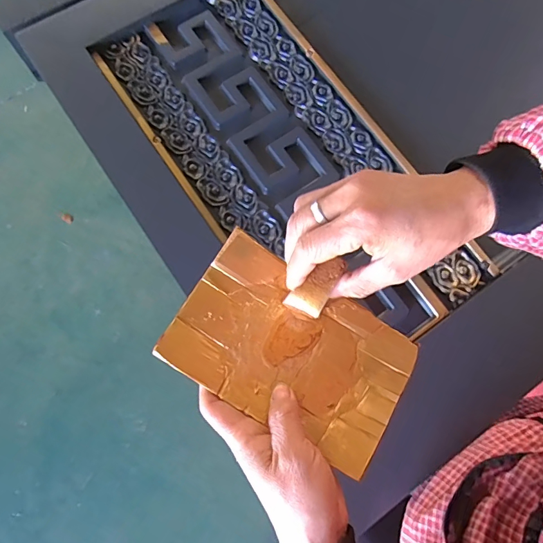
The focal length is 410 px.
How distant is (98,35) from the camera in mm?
566

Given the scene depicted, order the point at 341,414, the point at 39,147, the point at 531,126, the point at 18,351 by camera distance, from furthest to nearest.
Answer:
the point at 39,147, the point at 18,351, the point at 341,414, the point at 531,126

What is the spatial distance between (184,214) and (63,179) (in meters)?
1.000

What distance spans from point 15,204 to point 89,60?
0.902m

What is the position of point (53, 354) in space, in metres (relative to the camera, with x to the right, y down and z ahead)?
(-0.621, 0.235, 1.169)

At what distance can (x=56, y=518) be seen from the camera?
1.063m

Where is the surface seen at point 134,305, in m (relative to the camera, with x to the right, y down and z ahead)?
(-0.407, 0.103, 1.223)

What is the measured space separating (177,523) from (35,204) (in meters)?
1.017

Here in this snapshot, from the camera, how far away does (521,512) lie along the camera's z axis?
340mm

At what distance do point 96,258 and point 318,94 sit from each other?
91.8 centimetres

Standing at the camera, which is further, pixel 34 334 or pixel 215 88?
pixel 34 334

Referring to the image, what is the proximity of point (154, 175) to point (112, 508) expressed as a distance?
97.4 cm

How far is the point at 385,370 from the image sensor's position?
0.304m

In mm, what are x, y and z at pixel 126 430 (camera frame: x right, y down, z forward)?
(-408, 446, 1154)

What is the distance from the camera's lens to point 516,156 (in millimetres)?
256

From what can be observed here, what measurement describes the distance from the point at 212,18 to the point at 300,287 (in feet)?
1.638

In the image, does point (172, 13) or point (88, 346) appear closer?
point (172, 13)

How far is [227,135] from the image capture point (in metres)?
0.550

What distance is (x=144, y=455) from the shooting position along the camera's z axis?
113.7 cm

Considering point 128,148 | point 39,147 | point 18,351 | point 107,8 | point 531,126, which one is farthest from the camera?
point 39,147

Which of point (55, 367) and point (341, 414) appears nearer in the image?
point (341, 414)

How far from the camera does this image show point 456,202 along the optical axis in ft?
0.812

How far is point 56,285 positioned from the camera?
120.5 cm
